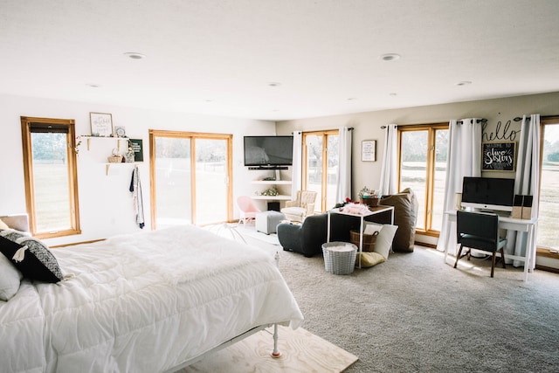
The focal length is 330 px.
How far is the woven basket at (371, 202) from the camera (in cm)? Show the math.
Edge pixels: (359, 200), (380, 200)
True span ≈ 32.7 cm
Apparent span = 380 - 359 = 21 px
Depth = focal length × true span / apparent span = 330 × 32.7 / 21 = 513.9 cm
